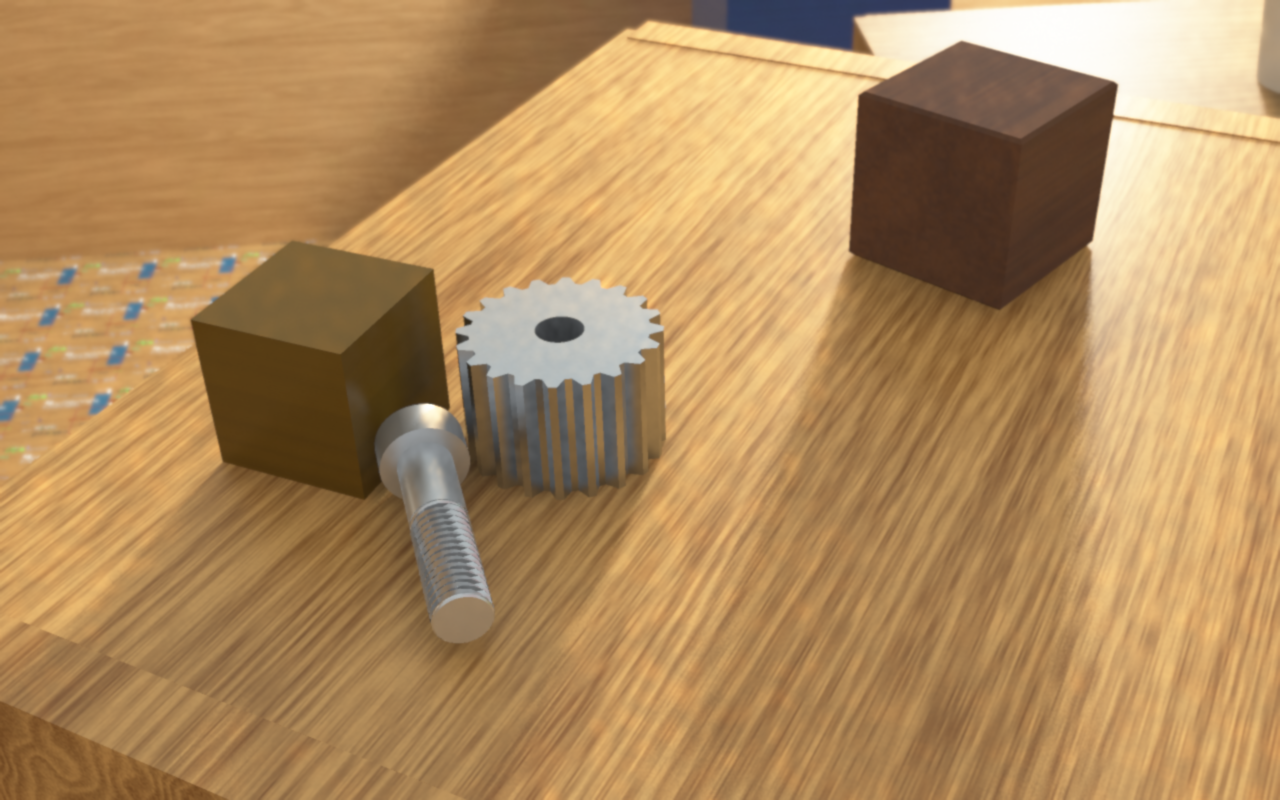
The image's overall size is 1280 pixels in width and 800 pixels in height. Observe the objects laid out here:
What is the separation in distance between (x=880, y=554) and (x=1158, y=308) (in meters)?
0.10

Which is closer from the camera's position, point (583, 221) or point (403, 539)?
point (403, 539)

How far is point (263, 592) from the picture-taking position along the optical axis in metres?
0.24

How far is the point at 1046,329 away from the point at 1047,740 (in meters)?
0.11

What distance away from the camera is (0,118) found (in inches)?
112.45

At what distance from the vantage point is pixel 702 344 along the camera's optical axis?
0.30 meters

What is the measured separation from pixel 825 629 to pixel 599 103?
0.686ft

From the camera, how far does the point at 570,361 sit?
252 mm

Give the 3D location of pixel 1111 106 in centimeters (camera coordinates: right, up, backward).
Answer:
(9.8, 6.1, -31.0)

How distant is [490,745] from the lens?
0.21 metres

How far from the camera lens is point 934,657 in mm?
225

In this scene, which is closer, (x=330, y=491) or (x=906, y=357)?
(x=330, y=491)

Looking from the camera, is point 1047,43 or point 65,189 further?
point 65,189

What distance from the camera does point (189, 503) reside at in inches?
10.29

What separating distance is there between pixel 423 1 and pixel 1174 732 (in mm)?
2761

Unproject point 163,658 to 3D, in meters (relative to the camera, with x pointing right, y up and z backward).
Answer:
(-0.073, -0.040, -0.229)

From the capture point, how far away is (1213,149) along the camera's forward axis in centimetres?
36.8
